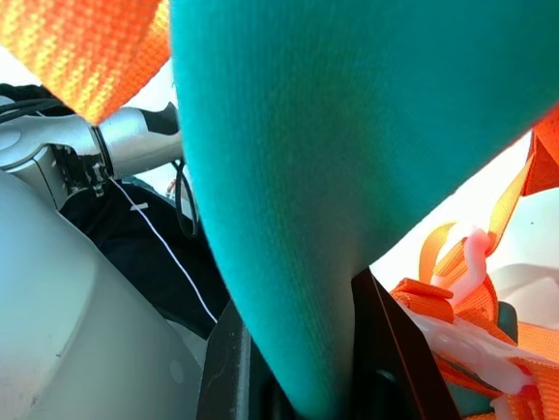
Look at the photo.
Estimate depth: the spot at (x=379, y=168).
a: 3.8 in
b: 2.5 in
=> b
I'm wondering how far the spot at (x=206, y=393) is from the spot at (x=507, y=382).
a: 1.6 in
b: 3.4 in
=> b
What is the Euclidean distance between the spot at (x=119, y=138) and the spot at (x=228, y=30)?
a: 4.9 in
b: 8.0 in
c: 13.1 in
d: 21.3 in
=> c
